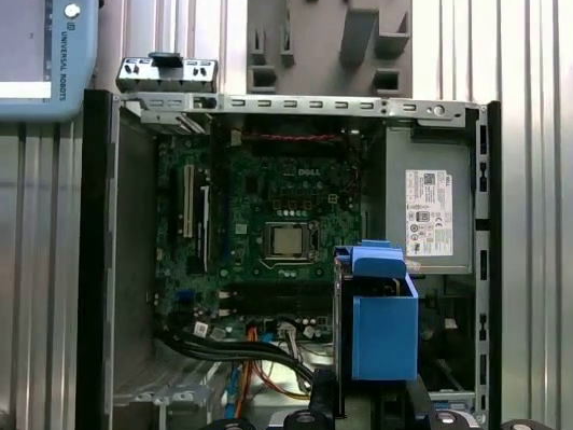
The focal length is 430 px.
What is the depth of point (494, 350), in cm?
37.2
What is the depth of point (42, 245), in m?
0.511
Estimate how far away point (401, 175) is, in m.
0.384
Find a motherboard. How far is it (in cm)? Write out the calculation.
Pixel: (256, 211)
Endpoints: (157, 233), (358, 239)
Span in the image = √((358 − 157)² + (239 − 233)²) = 201 px
Real span ≈ 24.0 cm
Distance = focal length × real span / span in the image = 430 × 24.0 / 201 = 51.3 cm
